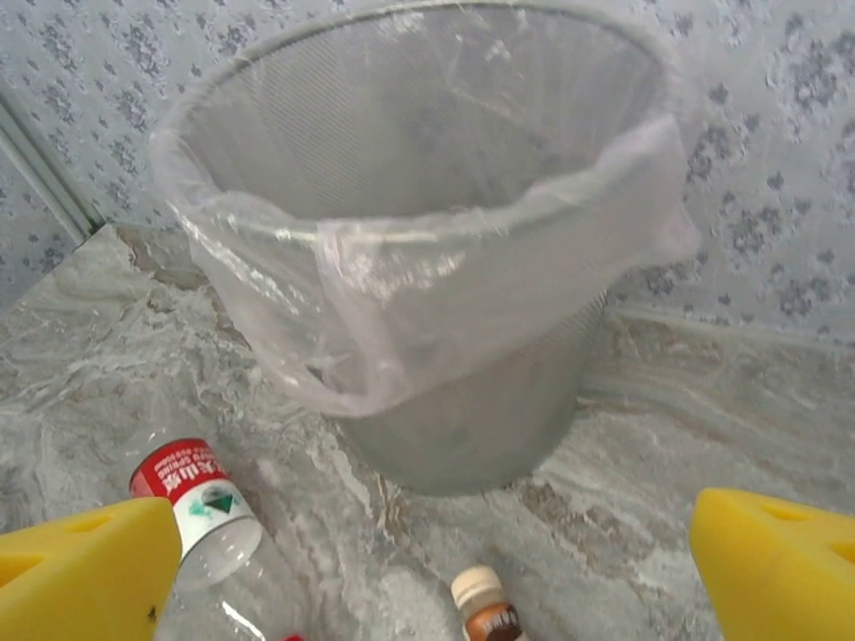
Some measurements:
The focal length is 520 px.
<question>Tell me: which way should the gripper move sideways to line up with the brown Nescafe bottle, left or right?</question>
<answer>Right.</answer>
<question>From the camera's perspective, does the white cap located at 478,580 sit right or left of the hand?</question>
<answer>Right.</answer>
